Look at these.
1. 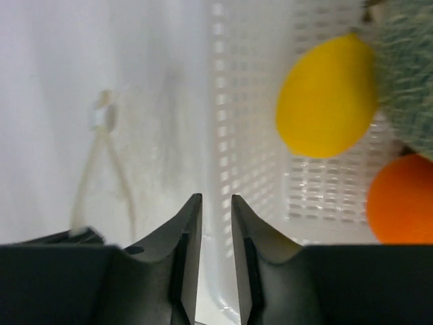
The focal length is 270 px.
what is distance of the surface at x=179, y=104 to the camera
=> 28 cm.
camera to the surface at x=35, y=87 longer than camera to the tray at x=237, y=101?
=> Yep.
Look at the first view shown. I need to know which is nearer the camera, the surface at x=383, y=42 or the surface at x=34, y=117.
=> The surface at x=383, y=42.
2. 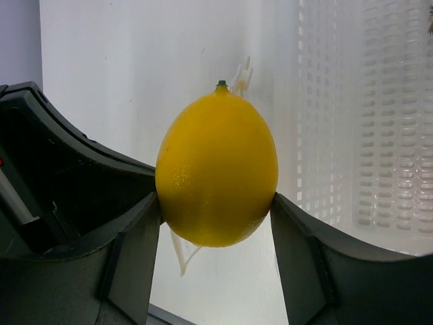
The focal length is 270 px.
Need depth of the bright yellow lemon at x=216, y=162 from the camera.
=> 12 cm.
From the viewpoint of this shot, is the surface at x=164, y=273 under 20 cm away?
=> Nope.
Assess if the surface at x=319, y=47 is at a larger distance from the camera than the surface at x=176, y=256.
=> Nope.
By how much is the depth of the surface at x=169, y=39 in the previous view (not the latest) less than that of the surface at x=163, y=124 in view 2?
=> 14 cm.
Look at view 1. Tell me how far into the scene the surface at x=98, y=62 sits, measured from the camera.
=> 31 cm.
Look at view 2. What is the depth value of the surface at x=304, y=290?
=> 9 cm.
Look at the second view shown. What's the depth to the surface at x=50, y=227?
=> 13 cm.
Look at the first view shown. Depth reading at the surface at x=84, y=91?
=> 33 cm.
